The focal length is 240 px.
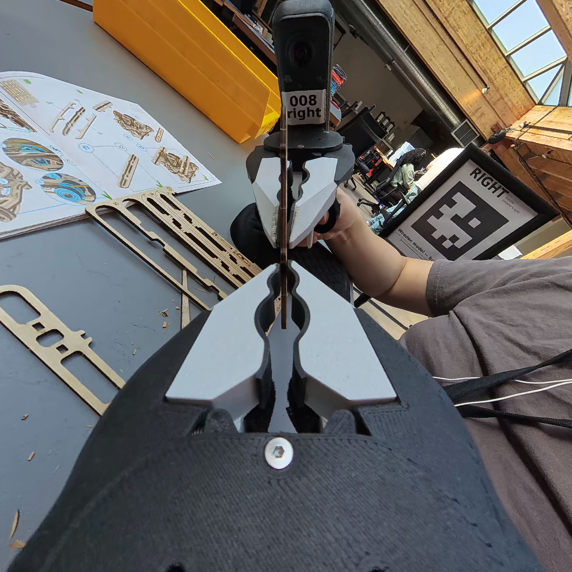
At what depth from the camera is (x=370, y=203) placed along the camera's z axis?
13.636ft

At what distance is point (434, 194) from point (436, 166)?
296.4cm

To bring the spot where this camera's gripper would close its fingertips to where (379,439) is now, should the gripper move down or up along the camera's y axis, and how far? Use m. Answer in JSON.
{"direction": "down", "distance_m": 0.050}

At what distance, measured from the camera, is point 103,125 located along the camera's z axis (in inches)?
9.14

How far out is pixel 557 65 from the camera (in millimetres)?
4390

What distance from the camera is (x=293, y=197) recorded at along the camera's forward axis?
219 mm

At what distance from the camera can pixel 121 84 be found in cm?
31.1

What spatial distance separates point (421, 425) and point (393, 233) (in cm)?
74.5

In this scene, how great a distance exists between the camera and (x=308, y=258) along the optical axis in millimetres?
315

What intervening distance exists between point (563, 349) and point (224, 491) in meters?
0.340

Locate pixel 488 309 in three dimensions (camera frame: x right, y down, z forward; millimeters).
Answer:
(255, 29, 303)

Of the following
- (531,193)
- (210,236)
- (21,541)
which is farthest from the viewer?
(531,193)

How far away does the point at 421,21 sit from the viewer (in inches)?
191.46

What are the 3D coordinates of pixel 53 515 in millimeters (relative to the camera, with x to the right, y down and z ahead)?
(-45, 44, 46)

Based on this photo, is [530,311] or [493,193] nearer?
[530,311]

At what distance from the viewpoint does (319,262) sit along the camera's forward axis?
0.330 metres

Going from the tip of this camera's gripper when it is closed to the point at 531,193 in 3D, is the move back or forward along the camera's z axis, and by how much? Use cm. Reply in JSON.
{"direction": "forward", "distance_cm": 38.7}

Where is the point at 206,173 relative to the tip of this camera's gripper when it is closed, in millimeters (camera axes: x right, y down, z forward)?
(-103, -131, 159)

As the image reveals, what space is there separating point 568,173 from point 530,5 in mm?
2979

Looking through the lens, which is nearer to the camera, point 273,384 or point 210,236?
point 273,384

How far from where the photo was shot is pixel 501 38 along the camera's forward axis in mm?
4702

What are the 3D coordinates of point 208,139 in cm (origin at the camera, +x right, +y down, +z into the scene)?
(-12.1, -22.9, 37.7)

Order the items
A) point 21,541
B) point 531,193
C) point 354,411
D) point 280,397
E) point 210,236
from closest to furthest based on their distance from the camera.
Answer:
1. point 354,411
2. point 21,541
3. point 280,397
4. point 210,236
5. point 531,193

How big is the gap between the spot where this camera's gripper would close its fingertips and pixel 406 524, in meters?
0.126

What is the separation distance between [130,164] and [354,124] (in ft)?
7.231

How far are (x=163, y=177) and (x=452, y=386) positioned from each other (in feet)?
1.235

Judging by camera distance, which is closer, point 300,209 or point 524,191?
point 300,209
